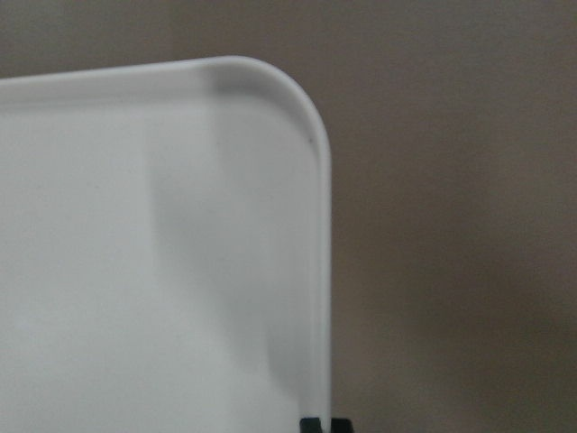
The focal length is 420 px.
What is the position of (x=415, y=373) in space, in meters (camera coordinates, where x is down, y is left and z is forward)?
(0.110, -0.087, 0.290)

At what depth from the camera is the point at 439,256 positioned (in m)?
0.273

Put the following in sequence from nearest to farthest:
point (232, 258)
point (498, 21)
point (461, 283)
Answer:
1. point (232, 258)
2. point (498, 21)
3. point (461, 283)

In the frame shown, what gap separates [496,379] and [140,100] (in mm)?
272

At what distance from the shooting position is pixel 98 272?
0.186 m

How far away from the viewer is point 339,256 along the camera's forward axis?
29.4 cm

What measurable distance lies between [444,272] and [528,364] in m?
0.078

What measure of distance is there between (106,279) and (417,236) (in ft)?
0.620

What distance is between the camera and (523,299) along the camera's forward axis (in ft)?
0.855

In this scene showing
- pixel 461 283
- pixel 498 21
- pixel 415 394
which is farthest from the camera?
pixel 415 394

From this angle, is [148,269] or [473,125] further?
[473,125]

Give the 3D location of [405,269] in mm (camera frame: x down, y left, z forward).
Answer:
(36, -78, 281)

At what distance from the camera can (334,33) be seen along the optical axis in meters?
0.272

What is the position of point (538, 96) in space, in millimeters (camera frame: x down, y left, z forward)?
(-69, -144, 241)

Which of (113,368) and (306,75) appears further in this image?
(306,75)

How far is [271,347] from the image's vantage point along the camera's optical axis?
0.181 metres

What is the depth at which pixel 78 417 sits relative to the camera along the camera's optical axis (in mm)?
189

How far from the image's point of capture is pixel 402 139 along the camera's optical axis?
269 millimetres

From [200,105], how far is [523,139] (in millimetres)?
189

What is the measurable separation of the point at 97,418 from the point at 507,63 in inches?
11.24

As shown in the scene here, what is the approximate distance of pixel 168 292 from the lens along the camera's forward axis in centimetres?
18.4

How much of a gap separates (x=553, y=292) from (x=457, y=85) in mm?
140

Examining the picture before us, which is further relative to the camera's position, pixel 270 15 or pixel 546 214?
pixel 270 15
